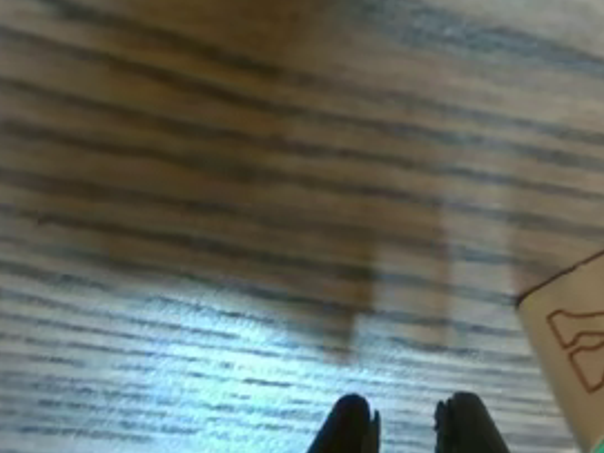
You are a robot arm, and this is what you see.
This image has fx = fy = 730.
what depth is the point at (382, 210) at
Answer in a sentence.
From where the picture was taken, the point at (382, 210) is about 9.8 cm away.
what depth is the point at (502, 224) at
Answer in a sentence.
From where the picture was taken, the point at (502, 224) is about 9.8 cm away.
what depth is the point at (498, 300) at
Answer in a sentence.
From where the picture was taken, the point at (498, 300) is about 10.3 cm away.
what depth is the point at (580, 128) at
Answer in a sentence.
From where the picture was taken, the point at (580, 128) is about 9.2 cm away.
